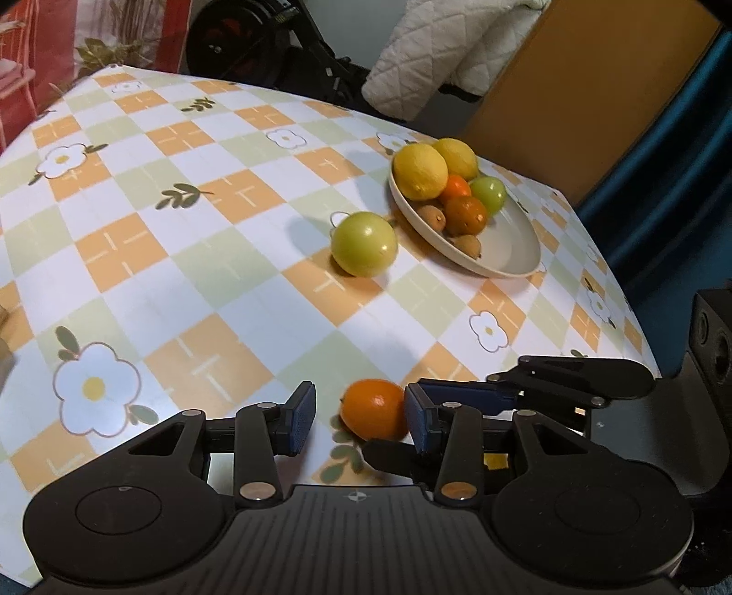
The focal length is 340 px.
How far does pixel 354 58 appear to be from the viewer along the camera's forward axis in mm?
1083

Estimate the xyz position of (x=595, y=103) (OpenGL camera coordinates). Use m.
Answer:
(0.482, 0.417, -0.470)

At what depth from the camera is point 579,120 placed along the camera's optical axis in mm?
513

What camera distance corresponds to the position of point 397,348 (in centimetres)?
23.7

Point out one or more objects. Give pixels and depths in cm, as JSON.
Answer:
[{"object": "exercise bike", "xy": [256, 46], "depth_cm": 86.7}, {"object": "green apple", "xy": [364, 237], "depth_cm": 22.7}, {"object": "beige plate", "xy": [513, 247], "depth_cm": 36.8}, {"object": "quilted white cloth", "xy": [439, 60], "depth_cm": 62.7}, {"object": "orange", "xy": [376, 408], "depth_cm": 16.4}]

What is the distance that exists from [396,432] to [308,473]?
54 mm

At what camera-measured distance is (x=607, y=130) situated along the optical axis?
19.50 inches

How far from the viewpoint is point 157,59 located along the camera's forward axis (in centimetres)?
66.2

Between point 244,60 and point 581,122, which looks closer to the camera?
point 581,122

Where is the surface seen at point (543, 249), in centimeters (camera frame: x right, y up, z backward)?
(25.3, 8.2, -41.2)

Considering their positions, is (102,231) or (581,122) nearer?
(102,231)

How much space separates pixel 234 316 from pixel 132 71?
45.1 cm

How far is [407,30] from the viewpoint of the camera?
61.5 centimetres

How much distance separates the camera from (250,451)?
76 mm

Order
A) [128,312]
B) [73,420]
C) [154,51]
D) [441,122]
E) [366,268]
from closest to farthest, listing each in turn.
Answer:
[73,420] < [128,312] < [366,268] < [154,51] < [441,122]

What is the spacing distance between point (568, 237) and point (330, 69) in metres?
0.719

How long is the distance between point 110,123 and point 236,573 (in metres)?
0.402

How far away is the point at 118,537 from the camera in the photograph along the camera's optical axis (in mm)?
37
